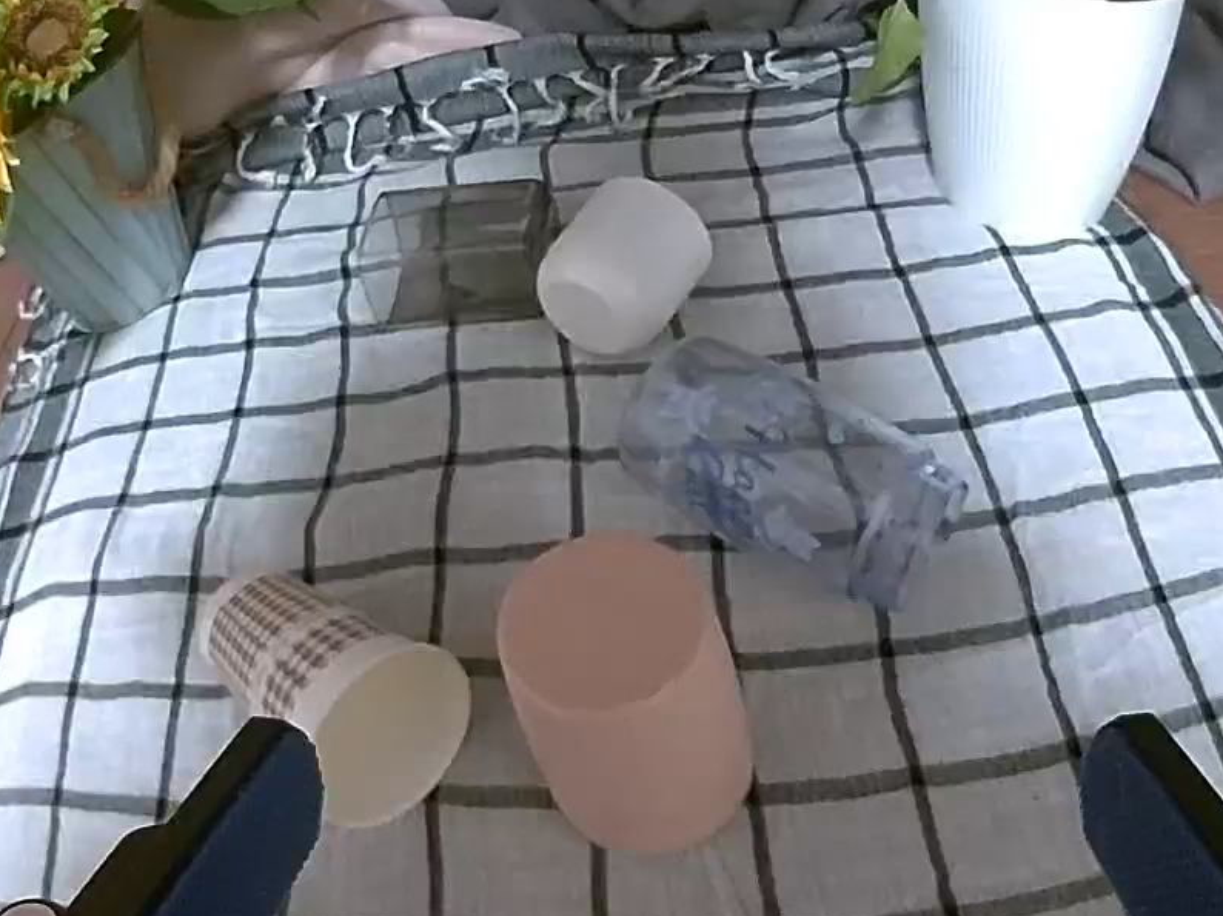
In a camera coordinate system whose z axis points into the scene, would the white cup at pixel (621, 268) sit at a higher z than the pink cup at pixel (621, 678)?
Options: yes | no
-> yes
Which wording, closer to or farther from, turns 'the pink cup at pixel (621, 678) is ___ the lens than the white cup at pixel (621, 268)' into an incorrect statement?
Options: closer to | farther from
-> farther from
